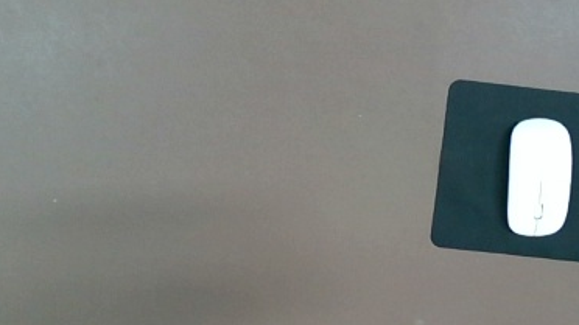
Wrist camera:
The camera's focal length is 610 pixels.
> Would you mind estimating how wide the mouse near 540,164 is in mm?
59
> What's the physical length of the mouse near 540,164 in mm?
113
